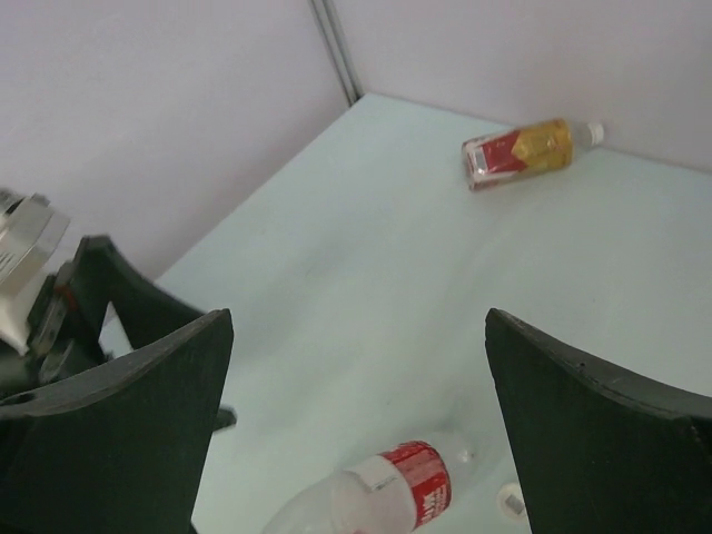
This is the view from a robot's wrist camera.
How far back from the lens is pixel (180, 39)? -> Depth: 66.7 centimeters.
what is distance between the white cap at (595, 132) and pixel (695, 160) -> Close to 12.0 centimeters.
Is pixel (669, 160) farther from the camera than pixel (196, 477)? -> Yes.
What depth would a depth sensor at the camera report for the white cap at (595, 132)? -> About 57.9 centimeters.
